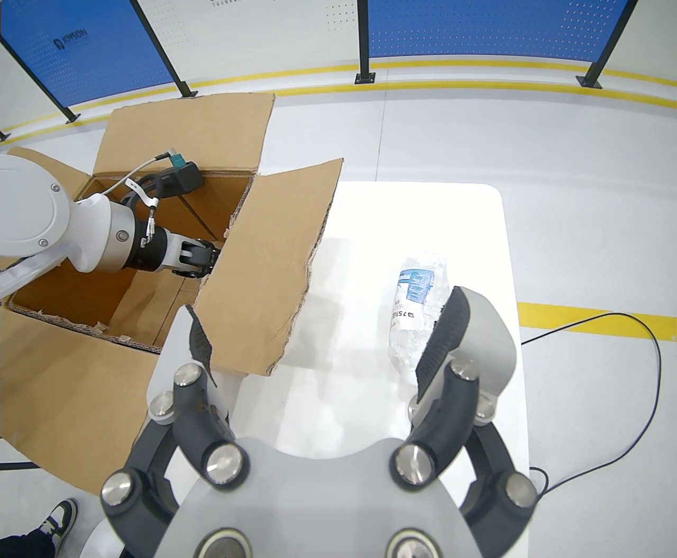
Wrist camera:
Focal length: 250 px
> Is pixel (282,387) farther from the camera than pixel (99,409), or is it the other way around?
[1] pixel (99,409)
[2] pixel (282,387)
[2] pixel (282,387)
> Please tell me the depth of pixel (557,455) as seen from the camera.
[1] 49.1 cm
[2] 71.8 cm
[2] 71.8 cm
> what depth is pixel (577,176) at
[1] 121.4 cm
[2] 71.4 cm
[1] 121.4 cm
> What distance is pixel (121,531) from the camera at?
[1] 1.9 cm
[2] 3.2 cm
[3] 5.3 cm
[3] 5.3 cm
> So how far away from us is pixel (222,73) in this picture?
[1] 195.9 cm
[2] 126.8 cm
[3] 53.1 cm
[4] 82.0 cm
[1] 195.9 cm
